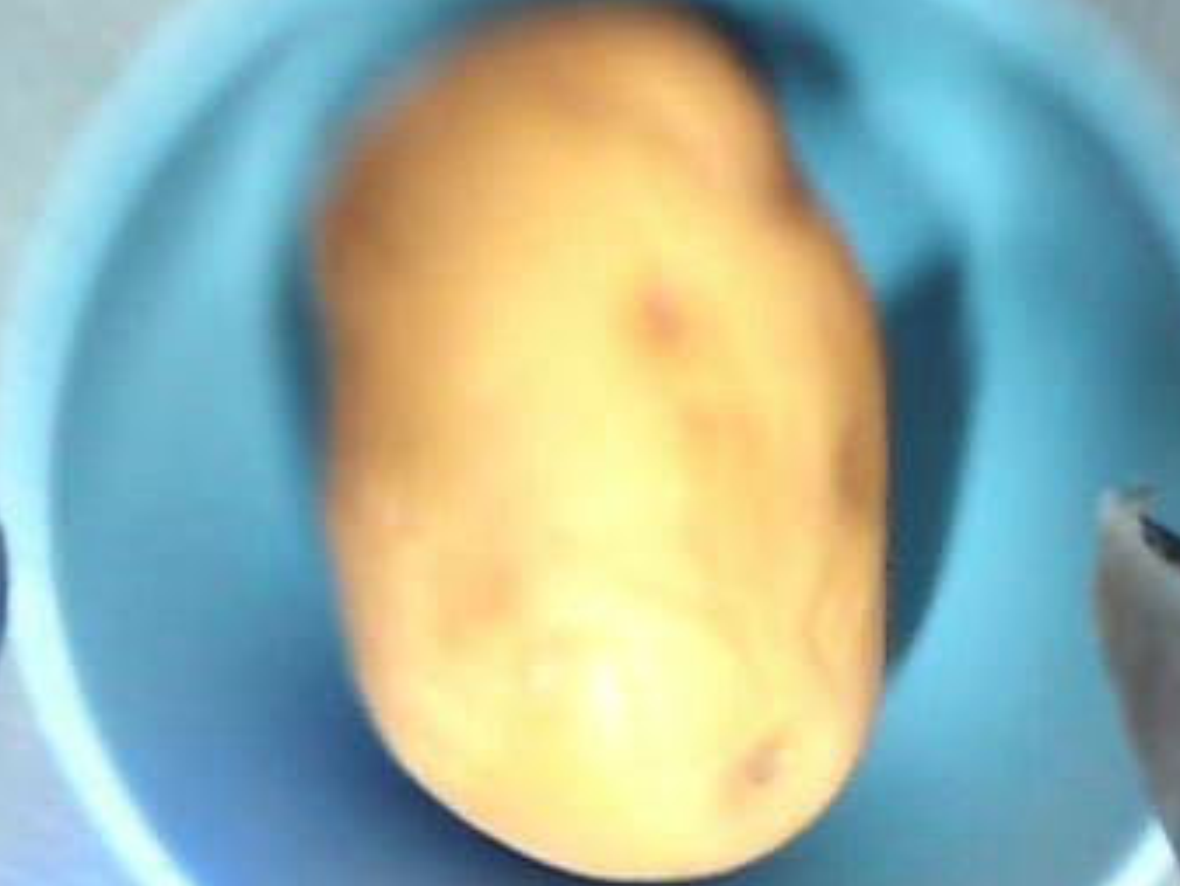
The orange-brown potato seen at (607, 425) less wide than 2.6 centimeters? Return a boolean.
false
how big is the orange-brown potato seen at (607, 425) lengthwise
A rough figure will do. Use a full sentence.
Lengthwise, the orange-brown potato seen at (607, 425) comes in at around 9 centimeters.
Say how far the orange-brown potato seen at (607, 425) is from the blue bowl seen at (148, 316). A rough figure will do. Use a full sentence.
The estimated distance from the blue bowl seen at (148, 316) to the orange-brown potato seen at (607, 425) is 6 centimeters.
